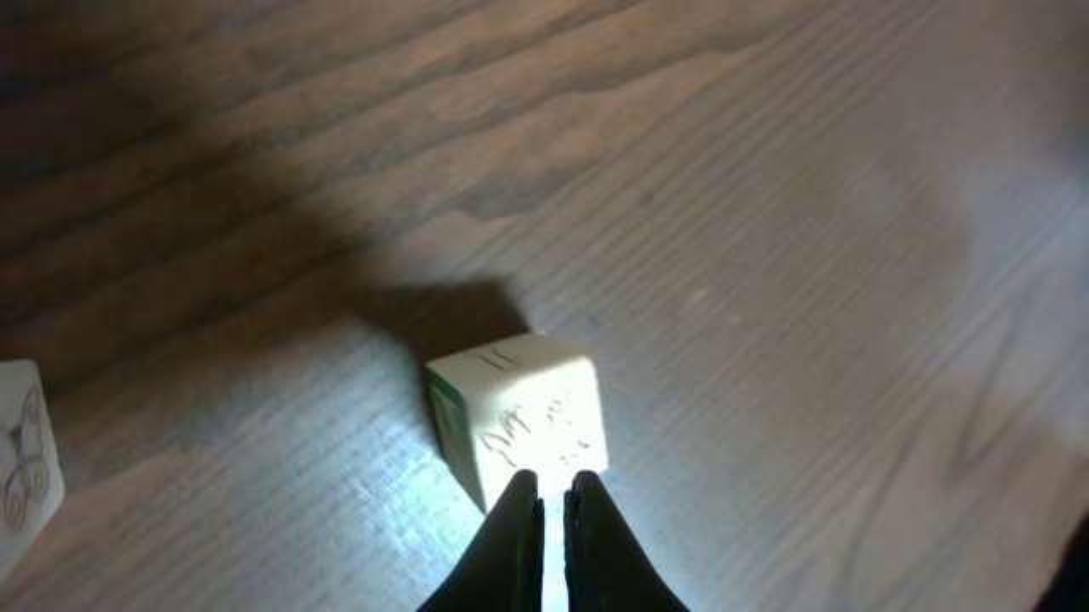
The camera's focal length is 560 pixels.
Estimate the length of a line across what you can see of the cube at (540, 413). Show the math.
Actual span ≈ 3.9 cm
Opposite edges: (440, 438), (600, 399)
Span in the image = √((600 - 440)² + (438 - 399)²) = 165 px
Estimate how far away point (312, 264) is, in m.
0.119
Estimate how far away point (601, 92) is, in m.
0.146
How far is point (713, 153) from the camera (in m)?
0.167
